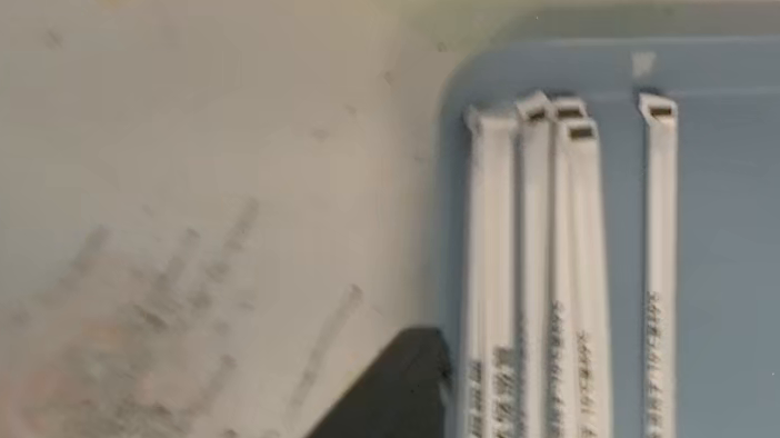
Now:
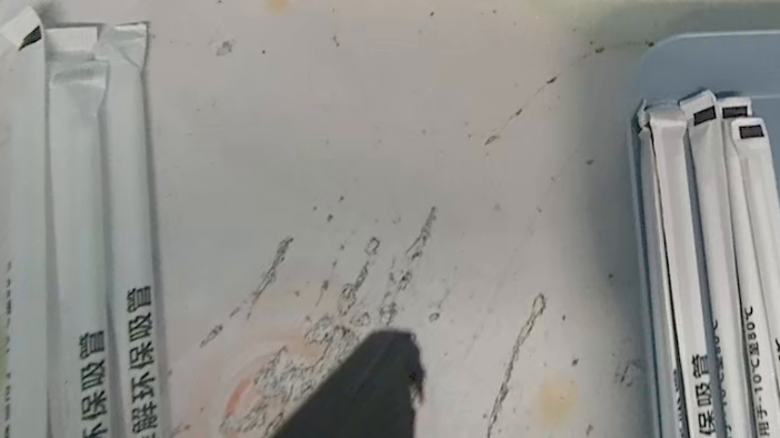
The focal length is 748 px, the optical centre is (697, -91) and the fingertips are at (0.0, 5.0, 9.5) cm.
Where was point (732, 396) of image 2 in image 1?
[531, 386]
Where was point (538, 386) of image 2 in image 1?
[342, 373]
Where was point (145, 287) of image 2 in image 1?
out of view
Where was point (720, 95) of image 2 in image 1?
[553, 96]
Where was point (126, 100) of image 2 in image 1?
out of view
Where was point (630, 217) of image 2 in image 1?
[451, 213]
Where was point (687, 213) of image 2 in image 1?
[507, 212]
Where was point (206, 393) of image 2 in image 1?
[6, 378]
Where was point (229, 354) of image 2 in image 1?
[32, 341]
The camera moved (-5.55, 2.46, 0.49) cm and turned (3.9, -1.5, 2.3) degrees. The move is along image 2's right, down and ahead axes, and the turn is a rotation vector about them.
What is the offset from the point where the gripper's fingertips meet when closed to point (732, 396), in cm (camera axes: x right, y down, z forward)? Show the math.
Same point in image 1: (531, 386)
Lens distortion: small
Corrected for the turn = (531, 386) rotated by (-3.9, 1.5, -2.3) degrees = (565, 464)
Disparity in x = 565 − 732 = -167 px
Pixels from centre = 565 − 697 = -132 px
Depth = (focal length × move right − pixels from centre × move ahead) ÷ disparity = (748 × (-5.55) − (-132) × 0.49) ÷ (-167) = (-4151.4 − (-64.68)) ÷ (-167) = -4086.72 ÷ (-167) = 24.5 cm
Right of the camera ≈ 1.2 cm
Down from the camera ≈ 14.9 cm
From the fingertips = (right, down, depth) − fingertips = (1.2, 14.9, 24.5) − (0.0, 5.0, 9.5) = (1.2, 9.9, 15.0) cm
Between the fingers? no
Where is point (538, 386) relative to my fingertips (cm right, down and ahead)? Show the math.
Same point in image 1: (342, 373)
Lens distortion: small
Corrected for the turn = (342, 373) rotated by (-3.9, 1.5, -2.3) degrees = (370, 455)
Disparity in x = 370 − 538 = -168 px
Pixels from centre = 370 − 697 = -327 px
Depth = (focal length × move right − pixels from centre × move ahead) ÷ disparity = (748 × (-5.55) − (-327) × 0.49) ÷ (-168) = (-4151.4 − (-160.23)) ÷ (-168) = -3991.17 ÷ (-168) = 23.8 cm
Right of the camera ≈ -5.0 cm
Down from the camera ≈ 14.1 cm
From the fingertips = (right, down, depth) − fingertips = (-5.0, 14.1, 23.8) − (0.0, 5.0, 9.5) = (-5.0, 9.1, 14.3) cm
Between the fingers? no
